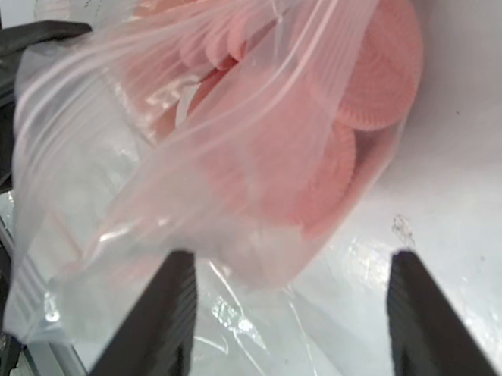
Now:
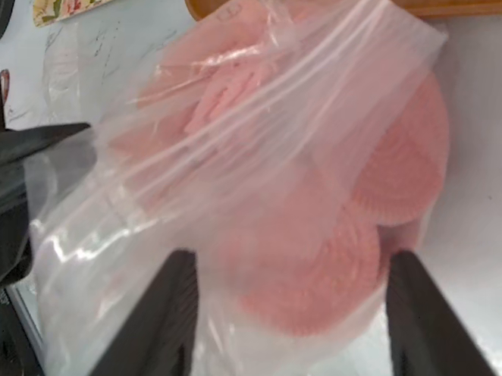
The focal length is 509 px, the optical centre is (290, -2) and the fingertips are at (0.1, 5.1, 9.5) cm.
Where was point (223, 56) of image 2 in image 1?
out of view
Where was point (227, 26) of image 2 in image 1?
out of view
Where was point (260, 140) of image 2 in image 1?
[254, 36]
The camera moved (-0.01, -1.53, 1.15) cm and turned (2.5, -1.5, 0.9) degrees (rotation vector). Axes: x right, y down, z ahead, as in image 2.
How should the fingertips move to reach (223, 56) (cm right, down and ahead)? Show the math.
Same point in image 1: out of view, so can't triangulate
Depth by eye ≈ 12.4 cm
Right of the camera = (x − centre x) × depth / focal length = (223 − 290) × 12.4 / 509 = -1.6 cm
Down from the camera = (y − centre y) × depth / focal length = (56 − (-2)) × 12.4 / 509 = 1.4 cm
From the fingertips = (right, down, depth) − fingertips = (-1.6, 1.4, 12.4) − (0.1, 5.1, 9.5) = (-1.7, -3.7, 2.9) cm
Would the fingertips close on that exact spot? no
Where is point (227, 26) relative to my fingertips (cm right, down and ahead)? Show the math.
Same point in image 1: out of view, so can't triangulate
Depth by eye ≈ 12.9 cm
Right of the camera = (x − centre x) × depth / focal length = (227 − 290) × 12.9 / 509 = -1.6 cm
Down from the camera = (y − centre y) × depth / focal length = (26 − (-2)) × 12.9 / 509 = 0.7 cm
From the fingertips = (right, down, depth) − fingertips = (-1.6, 0.7, 12.9) − (0.1, 5.1, 9.5) = (-1.7, -4.4, 3.4) cm
Would the fingertips close on that exact spot? no
